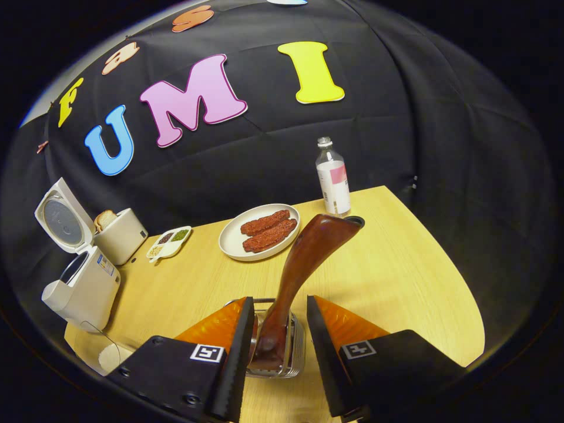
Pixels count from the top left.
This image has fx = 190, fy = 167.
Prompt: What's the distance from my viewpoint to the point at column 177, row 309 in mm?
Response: 283

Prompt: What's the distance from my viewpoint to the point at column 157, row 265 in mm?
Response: 452

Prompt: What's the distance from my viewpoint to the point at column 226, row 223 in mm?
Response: 563

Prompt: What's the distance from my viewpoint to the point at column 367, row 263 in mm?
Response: 273

